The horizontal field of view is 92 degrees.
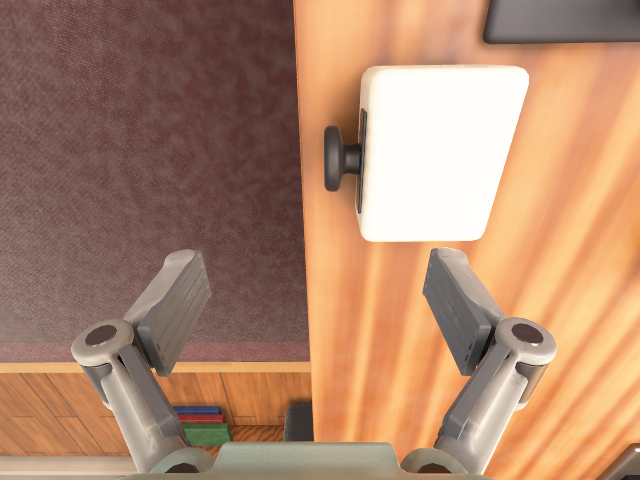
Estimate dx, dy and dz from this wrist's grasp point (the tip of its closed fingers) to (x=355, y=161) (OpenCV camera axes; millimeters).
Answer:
(23, -61, 47)

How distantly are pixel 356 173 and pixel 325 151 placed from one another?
0.088 feet

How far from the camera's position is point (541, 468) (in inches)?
18.03

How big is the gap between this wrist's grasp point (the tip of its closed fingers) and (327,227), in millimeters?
117

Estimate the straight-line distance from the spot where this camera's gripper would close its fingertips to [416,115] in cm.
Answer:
9.5

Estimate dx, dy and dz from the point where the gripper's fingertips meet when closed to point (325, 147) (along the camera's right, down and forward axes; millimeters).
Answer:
(5, -66, 38)

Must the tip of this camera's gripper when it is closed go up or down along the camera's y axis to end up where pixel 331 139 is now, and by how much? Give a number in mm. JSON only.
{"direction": "up", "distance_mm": 70}

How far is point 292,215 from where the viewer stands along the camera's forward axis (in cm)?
107.1

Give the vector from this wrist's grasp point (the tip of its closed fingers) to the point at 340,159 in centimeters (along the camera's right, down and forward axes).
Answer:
(1.3, -5.9, 3.9)

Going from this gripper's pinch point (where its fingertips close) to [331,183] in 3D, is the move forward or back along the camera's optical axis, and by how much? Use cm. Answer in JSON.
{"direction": "forward", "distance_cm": 4.6}

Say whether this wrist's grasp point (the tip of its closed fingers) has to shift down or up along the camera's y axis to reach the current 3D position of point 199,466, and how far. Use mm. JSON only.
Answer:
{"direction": "down", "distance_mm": 31}

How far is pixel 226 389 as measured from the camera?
1.639 meters

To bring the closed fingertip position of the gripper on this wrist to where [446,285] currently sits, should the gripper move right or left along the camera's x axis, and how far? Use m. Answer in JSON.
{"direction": "right", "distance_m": 0.048}

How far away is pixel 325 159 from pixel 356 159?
21mm

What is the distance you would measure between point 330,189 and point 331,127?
36mm

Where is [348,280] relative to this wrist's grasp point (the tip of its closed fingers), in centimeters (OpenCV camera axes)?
(2.7, 2.3, 14.2)

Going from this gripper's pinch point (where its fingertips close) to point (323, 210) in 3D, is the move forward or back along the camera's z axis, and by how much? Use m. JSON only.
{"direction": "forward", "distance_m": 0.106}

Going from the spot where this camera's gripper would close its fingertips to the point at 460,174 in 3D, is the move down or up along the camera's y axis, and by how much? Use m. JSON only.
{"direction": "up", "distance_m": 0.050}

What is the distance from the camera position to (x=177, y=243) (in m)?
1.134

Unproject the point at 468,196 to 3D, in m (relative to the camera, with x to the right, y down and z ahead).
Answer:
(0.087, -0.025, 0.179)
